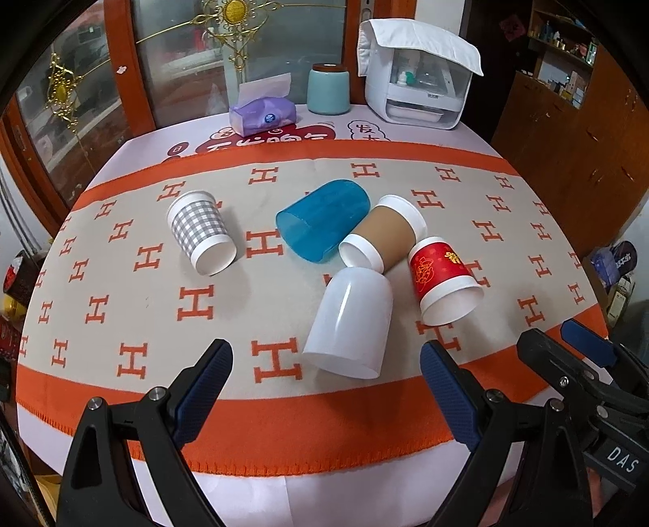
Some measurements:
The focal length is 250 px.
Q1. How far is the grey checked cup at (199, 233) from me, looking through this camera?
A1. 23.7 centimeters.

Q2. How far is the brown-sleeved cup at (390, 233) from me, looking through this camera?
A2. 24.7 centimeters.

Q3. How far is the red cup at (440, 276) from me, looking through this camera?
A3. 21.7 centimeters.

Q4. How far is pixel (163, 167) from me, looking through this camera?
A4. 41.3 centimeters.

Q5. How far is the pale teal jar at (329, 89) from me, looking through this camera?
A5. 48.2 centimeters.

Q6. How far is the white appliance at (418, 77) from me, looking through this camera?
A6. 42.9 centimeters.

